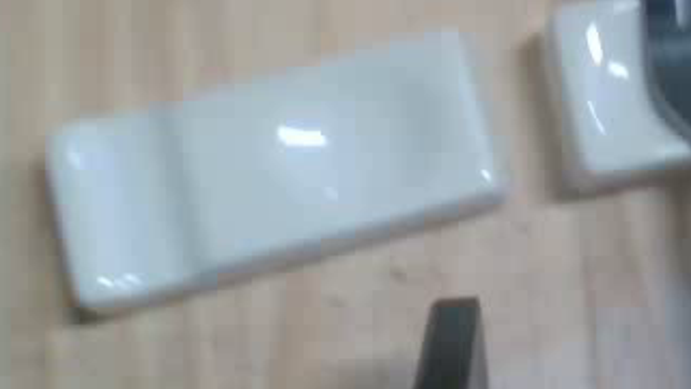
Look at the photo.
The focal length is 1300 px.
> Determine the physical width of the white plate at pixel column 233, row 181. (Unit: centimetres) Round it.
about 3 centimetres
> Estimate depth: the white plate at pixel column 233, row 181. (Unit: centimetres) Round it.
about 22 centimetres
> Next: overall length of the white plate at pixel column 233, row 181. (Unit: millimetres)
about 73 millimetres
